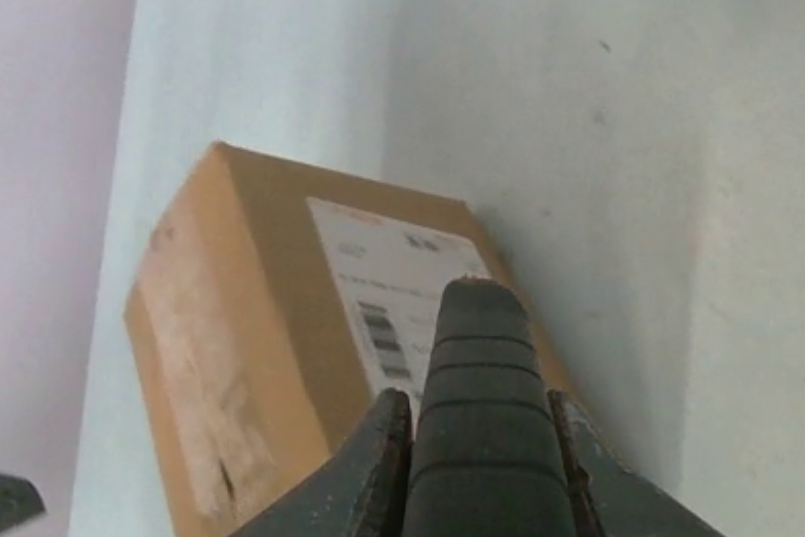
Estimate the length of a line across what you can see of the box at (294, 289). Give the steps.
Real size ≈ 13.5 cm
Edges: (143, 392), (435, 195)
Size in pixels = √((435 − 143)² + (392 − 195)²) = 352 px
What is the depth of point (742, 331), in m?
0.283
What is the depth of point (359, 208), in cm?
32.5
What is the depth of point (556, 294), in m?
0.346
